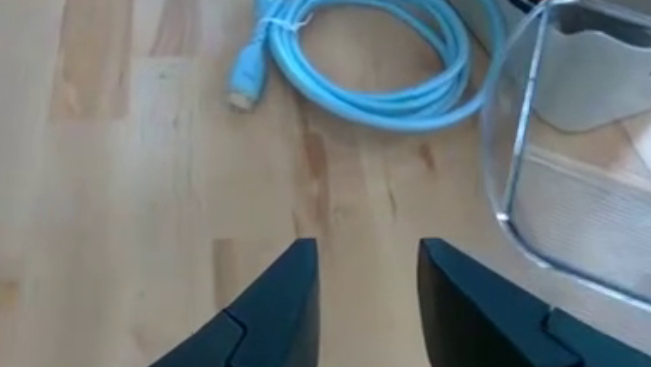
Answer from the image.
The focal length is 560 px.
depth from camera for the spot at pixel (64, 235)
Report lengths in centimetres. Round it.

~28 centimetres

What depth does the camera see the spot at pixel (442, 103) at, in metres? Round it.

~0.34 metres

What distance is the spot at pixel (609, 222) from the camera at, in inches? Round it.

~13 inches

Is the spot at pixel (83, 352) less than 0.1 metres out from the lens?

no

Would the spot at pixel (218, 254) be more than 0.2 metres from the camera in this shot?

yes

